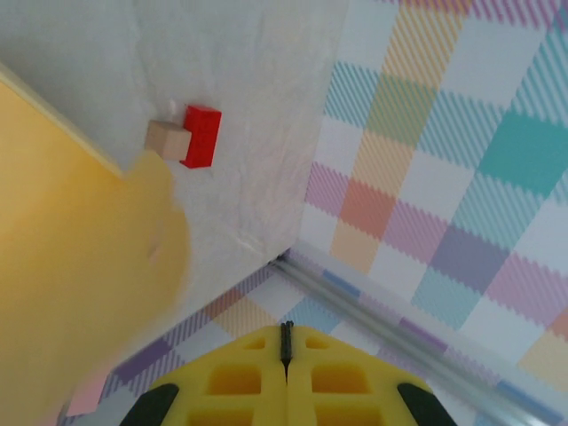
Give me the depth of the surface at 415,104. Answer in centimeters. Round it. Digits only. 50
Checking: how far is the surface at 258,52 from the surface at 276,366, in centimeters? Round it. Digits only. 41
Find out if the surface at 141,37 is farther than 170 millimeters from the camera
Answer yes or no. yes
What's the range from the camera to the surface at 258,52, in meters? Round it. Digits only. 0.41
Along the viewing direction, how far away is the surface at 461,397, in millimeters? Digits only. 577
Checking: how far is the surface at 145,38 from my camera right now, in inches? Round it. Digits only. 12
